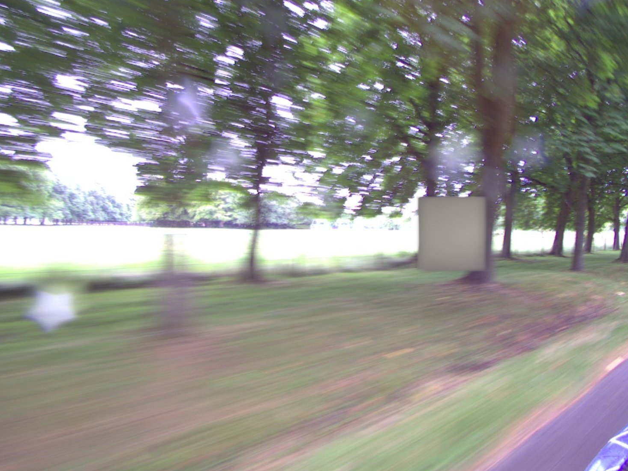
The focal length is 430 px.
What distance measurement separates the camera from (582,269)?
1905 cm

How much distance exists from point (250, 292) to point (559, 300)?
318 inches

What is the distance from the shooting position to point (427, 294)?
10.6 meters

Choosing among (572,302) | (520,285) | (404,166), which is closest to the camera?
(572,302)

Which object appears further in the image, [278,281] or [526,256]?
[526,256]

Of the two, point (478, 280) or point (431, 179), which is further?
point (431, 179)

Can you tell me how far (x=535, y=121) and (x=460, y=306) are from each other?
13.6m

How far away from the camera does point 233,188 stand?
54.5 feet

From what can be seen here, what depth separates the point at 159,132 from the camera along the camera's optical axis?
1167 cm

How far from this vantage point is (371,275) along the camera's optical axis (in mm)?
14928

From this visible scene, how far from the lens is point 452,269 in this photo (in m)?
17.7

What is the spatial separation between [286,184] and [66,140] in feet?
24.0

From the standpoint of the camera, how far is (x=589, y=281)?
14709mm

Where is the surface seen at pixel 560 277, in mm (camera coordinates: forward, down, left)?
(14934, 1331, -8223)

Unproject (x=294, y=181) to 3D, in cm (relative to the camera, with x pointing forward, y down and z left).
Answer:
(1692, -205, 81)

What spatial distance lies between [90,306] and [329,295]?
5.29 meters

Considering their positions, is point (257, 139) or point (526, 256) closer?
point (257, 139)

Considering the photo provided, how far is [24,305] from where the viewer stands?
795 centimetres

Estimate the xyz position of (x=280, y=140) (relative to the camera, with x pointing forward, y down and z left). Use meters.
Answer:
(14.39, -3.11, 1.14)

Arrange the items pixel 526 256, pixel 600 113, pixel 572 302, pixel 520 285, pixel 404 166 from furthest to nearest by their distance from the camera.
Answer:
pixel 526 256, pixel 404 166, pixel 600 113, pixel 520 285, pixel 572 302

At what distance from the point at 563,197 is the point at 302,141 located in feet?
85.3

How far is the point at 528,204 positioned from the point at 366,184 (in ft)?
71.5

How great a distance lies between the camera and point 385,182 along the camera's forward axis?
77.2 ft
